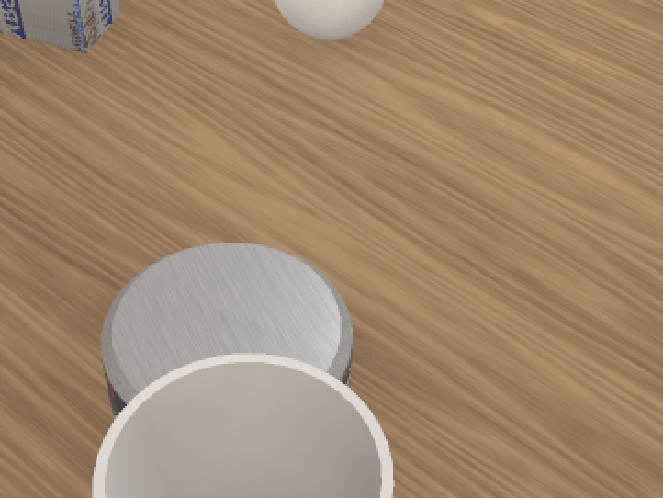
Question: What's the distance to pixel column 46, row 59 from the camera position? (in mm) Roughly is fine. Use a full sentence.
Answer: The camera is separated from pixel column 46, row 59 by 520 mm.

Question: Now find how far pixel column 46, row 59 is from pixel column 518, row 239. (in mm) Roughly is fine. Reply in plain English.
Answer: Straight-line distance, pixel column 518, row 239 to pixel column 46, row 59: 244 mm.

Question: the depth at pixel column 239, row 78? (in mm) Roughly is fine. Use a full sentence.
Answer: The z-distance from the camera to pixel column 239, row 78 is 515 mm.

